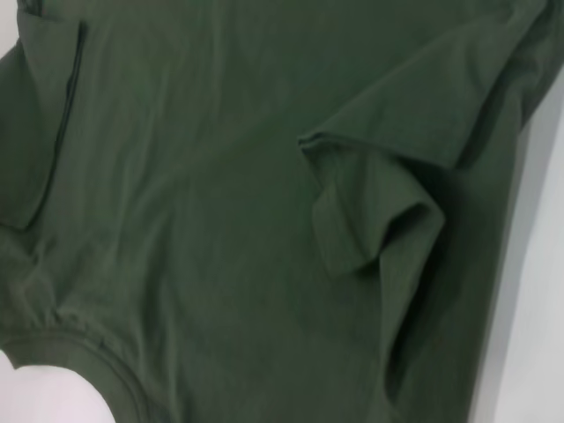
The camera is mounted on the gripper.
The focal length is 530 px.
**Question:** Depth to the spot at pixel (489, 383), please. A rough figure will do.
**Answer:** 23 centimetres

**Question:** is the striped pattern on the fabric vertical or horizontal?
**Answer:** neither, the fabric is plain with no striped pattern.

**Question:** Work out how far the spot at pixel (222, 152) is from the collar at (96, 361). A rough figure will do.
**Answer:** 17 centimetres

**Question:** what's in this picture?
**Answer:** a dark green shirt lying rumpled on a white surface, with its sleeves folded over and part of the neckline showing at the bottom left.

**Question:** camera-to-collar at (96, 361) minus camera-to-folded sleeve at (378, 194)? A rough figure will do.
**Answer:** 10 centimetres

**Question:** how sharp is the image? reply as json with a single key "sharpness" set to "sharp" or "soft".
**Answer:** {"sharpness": "soft"}

